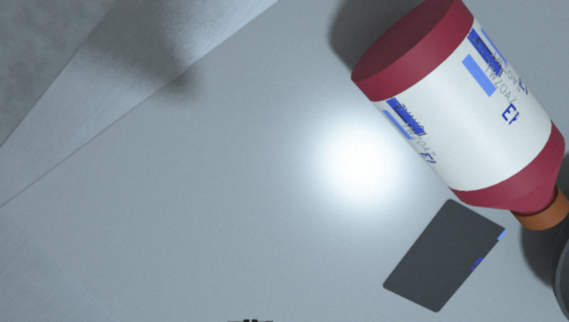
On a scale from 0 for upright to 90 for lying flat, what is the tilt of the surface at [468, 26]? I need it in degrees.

47

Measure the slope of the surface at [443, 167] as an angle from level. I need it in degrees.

59

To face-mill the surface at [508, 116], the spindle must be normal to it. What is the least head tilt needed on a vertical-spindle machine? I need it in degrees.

19

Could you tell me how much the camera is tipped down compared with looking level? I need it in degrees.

70

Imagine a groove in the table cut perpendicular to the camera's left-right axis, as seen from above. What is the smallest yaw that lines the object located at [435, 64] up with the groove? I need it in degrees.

40

